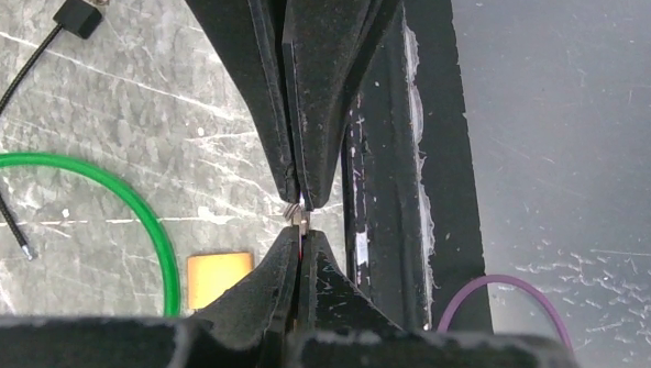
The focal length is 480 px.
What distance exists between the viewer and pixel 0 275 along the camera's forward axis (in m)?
0.416

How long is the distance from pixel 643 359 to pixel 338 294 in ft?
1.507

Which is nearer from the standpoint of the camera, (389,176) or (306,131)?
(306,131)

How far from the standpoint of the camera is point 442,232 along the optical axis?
441mm

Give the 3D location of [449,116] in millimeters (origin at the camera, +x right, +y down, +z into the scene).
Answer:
(122, -66, 469)

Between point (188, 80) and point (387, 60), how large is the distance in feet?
0.658

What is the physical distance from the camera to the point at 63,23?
1.506 ft

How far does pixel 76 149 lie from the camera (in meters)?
0.447

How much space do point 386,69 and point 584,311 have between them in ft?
0.970

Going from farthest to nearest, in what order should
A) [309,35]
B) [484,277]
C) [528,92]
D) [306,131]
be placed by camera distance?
[528,92]
[484,277]
[306,131]
[309,35]

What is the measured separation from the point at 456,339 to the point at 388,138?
17.20 inches

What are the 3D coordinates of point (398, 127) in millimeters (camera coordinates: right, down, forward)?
(72, -55, 466)

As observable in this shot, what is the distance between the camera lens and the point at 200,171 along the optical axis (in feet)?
1.469

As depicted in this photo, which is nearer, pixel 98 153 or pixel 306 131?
pixel 306 131

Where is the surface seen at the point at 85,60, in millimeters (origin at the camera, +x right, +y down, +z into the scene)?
(-238, -122, 468)

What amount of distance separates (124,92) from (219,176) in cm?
12.7

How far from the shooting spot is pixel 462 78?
0.481 meters

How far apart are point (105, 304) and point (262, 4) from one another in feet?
1.306

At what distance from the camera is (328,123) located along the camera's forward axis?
11.5 cm

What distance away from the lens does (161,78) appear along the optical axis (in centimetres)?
46.8

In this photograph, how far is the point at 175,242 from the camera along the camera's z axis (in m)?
0.431

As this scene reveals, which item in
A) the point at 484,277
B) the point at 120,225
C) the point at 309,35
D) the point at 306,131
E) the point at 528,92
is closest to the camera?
the point at 309,35

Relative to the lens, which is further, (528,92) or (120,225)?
(528,92)
